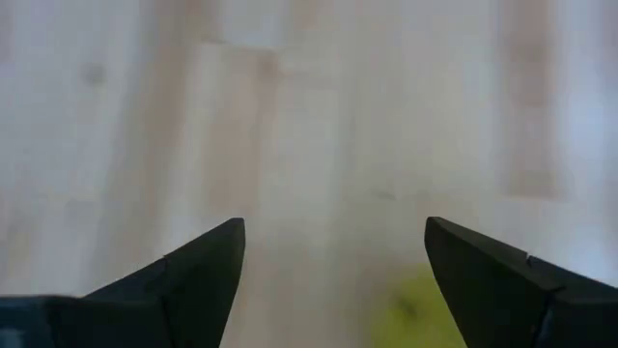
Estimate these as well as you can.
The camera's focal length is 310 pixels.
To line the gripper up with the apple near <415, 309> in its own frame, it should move 45 mm right and 67 mm down.
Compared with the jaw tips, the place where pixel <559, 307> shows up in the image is lower.
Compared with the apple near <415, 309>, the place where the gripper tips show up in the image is higher.
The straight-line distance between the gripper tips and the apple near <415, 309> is 88 mm.
